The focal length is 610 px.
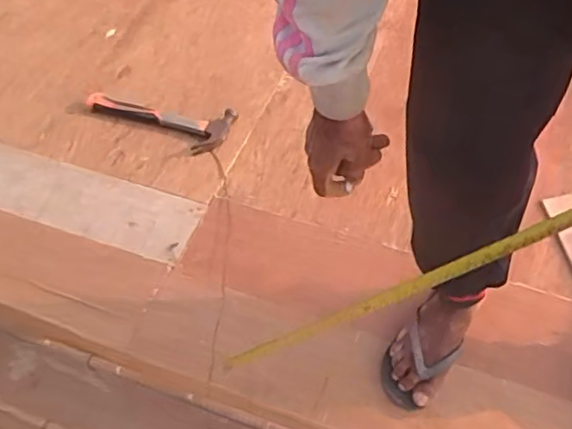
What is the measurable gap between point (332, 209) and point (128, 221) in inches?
14.93

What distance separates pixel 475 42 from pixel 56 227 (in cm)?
82.5

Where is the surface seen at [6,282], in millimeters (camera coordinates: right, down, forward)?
(-467, 113, 1049)

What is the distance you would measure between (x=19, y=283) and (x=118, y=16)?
809 mm

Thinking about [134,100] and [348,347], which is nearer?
[348,347]

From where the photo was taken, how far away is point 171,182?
1199 millimetres

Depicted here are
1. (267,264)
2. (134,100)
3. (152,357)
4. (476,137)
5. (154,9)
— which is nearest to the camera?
(476,137)

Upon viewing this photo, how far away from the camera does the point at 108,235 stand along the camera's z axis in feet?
3.729

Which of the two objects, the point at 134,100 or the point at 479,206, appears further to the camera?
the point at 134,100

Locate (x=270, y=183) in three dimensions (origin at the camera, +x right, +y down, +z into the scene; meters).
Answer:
(-0.029, -0.060, 1.197)

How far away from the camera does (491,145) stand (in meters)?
0.718

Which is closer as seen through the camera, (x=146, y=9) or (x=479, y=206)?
(x=479, y=206)

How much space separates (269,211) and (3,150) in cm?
58.3

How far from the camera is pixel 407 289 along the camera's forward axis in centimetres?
71.9

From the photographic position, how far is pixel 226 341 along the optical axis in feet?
3.260

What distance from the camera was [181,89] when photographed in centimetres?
137.4

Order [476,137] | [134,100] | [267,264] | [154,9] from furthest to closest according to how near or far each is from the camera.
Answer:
[154,9] > [134,100] > [267,264] > [476,137]

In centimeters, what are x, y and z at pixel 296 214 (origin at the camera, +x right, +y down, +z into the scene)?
(2.1, -0.1, 114.9)

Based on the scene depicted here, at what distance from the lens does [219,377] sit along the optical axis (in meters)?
0.960

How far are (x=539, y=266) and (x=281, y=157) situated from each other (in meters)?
0.535

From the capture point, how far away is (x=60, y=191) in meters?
1.213

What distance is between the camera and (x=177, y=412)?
116.3cm

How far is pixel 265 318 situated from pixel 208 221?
22.7cm
